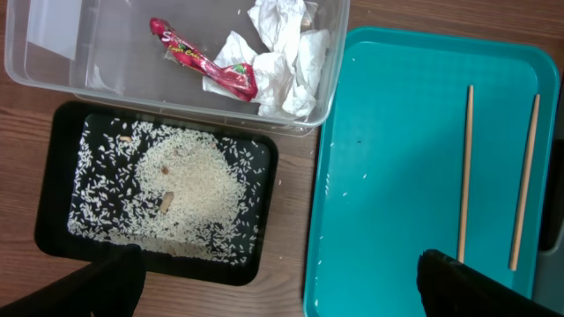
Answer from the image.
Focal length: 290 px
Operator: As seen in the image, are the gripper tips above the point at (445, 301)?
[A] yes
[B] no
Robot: A
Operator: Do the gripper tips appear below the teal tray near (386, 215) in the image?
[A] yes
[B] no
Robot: A
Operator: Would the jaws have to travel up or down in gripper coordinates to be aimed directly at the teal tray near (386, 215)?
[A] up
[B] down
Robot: B
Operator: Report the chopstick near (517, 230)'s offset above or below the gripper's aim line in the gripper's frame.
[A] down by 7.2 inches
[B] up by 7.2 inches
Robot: A
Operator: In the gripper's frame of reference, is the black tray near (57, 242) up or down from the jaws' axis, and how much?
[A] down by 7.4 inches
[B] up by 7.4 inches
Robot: A
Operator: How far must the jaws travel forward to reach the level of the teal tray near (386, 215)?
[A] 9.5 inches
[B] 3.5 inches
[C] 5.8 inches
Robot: A
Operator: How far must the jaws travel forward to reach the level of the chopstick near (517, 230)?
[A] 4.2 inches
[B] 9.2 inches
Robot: B
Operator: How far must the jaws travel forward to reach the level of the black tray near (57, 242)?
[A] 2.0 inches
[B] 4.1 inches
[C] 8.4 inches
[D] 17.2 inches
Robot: C
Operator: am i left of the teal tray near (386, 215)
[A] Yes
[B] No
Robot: A
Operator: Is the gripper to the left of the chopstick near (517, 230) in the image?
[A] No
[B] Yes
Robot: B
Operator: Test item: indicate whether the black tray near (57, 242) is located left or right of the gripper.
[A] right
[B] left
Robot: B
